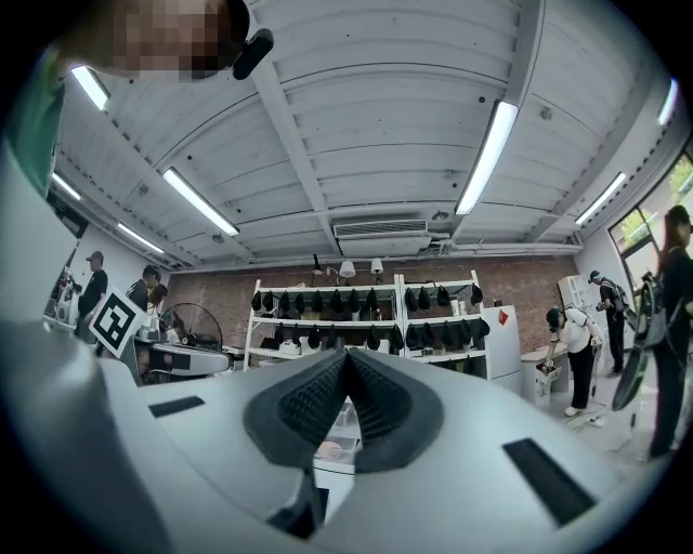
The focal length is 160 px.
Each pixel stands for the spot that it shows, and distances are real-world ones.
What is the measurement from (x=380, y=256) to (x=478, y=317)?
1904 mm

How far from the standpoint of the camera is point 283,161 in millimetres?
1679

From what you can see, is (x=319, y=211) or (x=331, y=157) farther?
(x=319, y=211)

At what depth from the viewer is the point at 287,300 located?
7.513 ft

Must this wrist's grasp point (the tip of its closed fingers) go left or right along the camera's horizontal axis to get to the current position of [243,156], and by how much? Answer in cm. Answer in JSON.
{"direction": "left", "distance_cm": 125.5}

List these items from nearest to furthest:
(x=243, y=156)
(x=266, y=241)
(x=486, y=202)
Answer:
1. (x=243, y=156)
2. (x=486, y=202)
3. (x=266, y=241)

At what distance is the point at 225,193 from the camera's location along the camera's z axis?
2.040 metres

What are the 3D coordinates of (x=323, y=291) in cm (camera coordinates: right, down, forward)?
(-33.8, 29.0, 225.6)

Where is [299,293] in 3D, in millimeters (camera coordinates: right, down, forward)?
(-708, 338, 2346)

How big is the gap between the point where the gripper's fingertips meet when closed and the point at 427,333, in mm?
2021

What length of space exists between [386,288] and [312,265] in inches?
71.80

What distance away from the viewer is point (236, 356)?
251.3cm

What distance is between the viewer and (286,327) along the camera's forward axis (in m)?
2.309

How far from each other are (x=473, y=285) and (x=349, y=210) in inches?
79.36

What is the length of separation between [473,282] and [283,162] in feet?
9.529

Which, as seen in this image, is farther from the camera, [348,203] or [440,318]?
[348,203]

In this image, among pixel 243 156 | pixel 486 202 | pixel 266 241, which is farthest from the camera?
pixel 266 241

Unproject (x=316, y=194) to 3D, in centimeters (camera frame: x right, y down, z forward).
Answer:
(-40.5, -101.2, 202.6)

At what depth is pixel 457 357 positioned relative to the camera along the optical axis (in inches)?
63.94

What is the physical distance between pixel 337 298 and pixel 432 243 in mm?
1852

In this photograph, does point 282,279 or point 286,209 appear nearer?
point 286,209

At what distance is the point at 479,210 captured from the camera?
218.6 centimetres

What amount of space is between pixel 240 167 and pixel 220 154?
315 millimetres

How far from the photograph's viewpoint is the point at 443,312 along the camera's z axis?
7.673ft

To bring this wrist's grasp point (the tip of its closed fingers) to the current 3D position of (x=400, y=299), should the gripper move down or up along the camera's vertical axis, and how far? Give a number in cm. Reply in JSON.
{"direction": "down", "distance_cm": 30.9}

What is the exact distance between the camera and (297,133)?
1334 millimetres

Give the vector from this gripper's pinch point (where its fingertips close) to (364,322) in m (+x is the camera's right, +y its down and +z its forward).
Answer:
(0.215, 0.590, 1.851)
